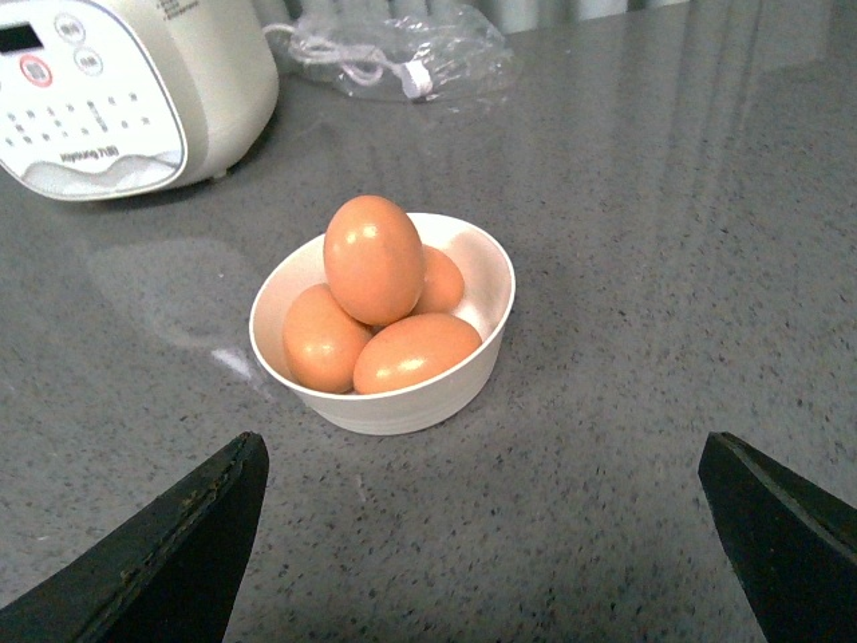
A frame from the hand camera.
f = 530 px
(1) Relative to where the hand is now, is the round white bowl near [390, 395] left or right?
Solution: Left.
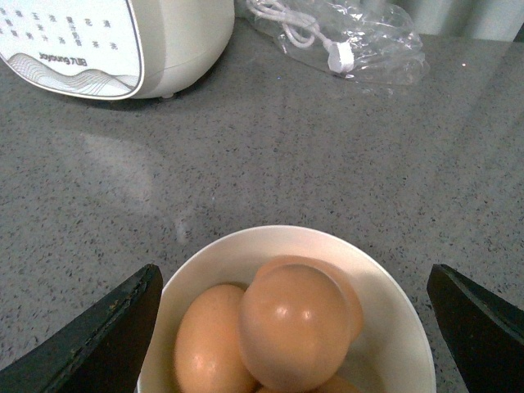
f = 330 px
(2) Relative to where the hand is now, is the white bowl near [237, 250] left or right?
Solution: Left.
